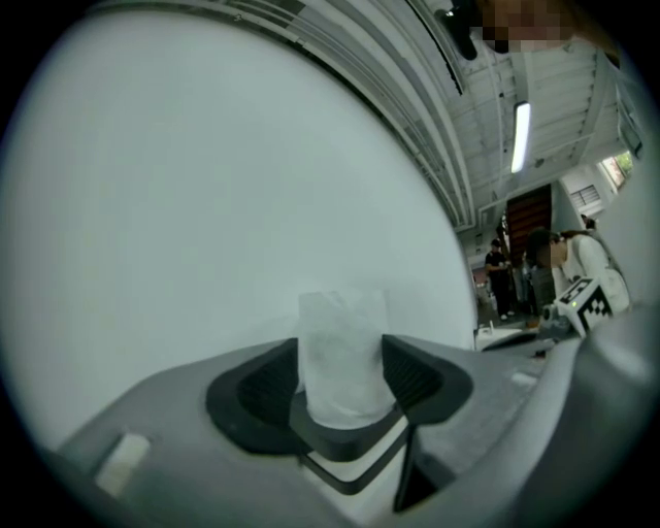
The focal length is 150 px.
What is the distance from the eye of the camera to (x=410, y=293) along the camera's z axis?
42.3 cm

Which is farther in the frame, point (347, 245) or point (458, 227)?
point (458, 227)

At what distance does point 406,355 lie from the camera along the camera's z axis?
0.216ft

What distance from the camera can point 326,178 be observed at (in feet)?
0.909

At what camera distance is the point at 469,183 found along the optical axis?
1.743m

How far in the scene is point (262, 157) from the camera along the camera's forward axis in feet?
0.615

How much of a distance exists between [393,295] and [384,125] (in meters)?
1.524

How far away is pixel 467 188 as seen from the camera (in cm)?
186.3

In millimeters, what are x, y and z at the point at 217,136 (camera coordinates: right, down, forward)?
(-153, -166, 142)

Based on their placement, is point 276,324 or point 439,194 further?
point 439,194

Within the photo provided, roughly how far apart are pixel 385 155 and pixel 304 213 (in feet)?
2.355

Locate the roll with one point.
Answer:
(340,350)

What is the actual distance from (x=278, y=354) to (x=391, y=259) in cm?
36.8

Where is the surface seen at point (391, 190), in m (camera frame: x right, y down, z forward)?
(0.219, -0.275, 0.540)

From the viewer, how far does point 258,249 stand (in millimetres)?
162

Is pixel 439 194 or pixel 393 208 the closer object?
pixel 393 208

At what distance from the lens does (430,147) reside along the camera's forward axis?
1.357 meters

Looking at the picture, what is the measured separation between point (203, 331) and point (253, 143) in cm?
24.6
